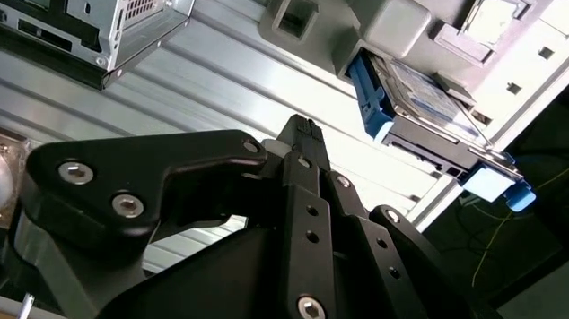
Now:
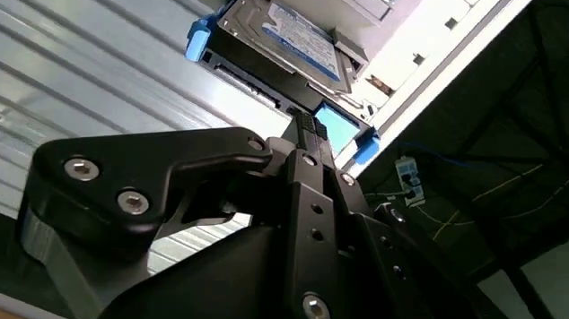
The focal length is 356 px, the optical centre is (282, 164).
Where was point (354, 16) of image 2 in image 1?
[456, 60]
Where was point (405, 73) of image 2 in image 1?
[500, 102]
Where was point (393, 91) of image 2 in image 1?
[490, 120]
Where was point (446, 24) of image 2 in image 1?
[540, 54]
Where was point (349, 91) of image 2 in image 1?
[489, 144]
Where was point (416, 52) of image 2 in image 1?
[511, 81]
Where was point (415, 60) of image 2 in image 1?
[509, 89]
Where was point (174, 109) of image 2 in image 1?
hidden
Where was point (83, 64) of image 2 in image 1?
[203, 126]
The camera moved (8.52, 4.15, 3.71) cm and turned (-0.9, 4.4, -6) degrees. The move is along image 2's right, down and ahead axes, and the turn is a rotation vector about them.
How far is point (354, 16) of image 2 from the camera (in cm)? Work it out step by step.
Same point in image 1: (456, 60)
Lens distortion: small
With the camera's turn undone = (456, 60) rotated by (0.9, -4.4, 6) degrees = (434, 74)
Parallax in x = 434 − 354 = 80 px
Pixels from centre = 434 − 282 = 152 px
Depth = (focal length × move right − pixels from centre × move ahead) ÷ parallax = (356 × 8.52 − 152 × 3.71) ÷ 80 = (3033.12 − 563.92) ÷ 80 = 2469.2 ÷ 80 = 30.9 cm
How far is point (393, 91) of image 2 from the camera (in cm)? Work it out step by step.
Same point in image 1: (490, 120)
Lens distortion: small
With the camera's turn undone = (490, 120) rotated by (0.9, -4.4, 6) degrees = (459, 136)
Parallax in x = 459 − 393 = 66 px
Pixels from centre = 459 − 282 = 177 px
Depth = (focal length × move right − pixels from centre × move ahead) ÷ parallax = (356 × 8.52 − 177 × 3.71) ÷ 66 = (3033.12 − 656.67) ÷ 66 = 2376.45 ÷ 66 = 36.0 cm
